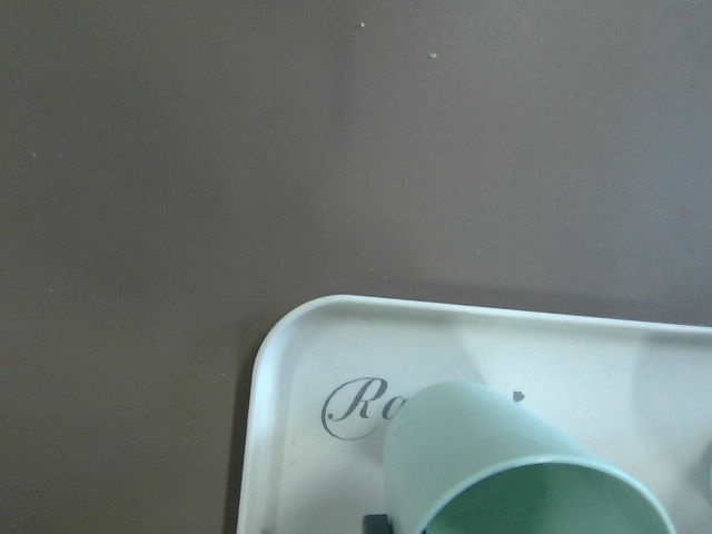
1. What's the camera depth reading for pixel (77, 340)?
From the viewpoint of this photo, pixel (77, 340) is 20.3 cm away.
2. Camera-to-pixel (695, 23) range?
From the lens, pixel (695, 23) is about 22.7 cm away.
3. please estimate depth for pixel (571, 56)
In this image, the depth of pixel (571, 56) is roughly 22.0 cm.
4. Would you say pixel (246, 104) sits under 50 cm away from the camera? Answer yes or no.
Yes
